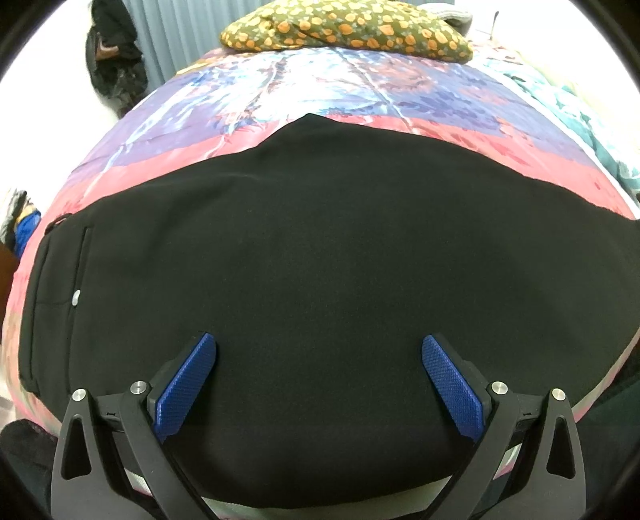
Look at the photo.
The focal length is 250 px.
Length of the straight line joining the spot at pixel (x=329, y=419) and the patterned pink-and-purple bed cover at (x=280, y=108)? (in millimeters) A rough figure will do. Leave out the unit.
333
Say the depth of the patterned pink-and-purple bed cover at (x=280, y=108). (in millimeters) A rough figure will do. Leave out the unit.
277
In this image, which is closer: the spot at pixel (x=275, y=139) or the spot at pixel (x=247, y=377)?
spot at pixel (x=247, y=377)
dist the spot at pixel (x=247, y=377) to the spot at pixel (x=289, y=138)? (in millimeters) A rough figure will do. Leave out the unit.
163
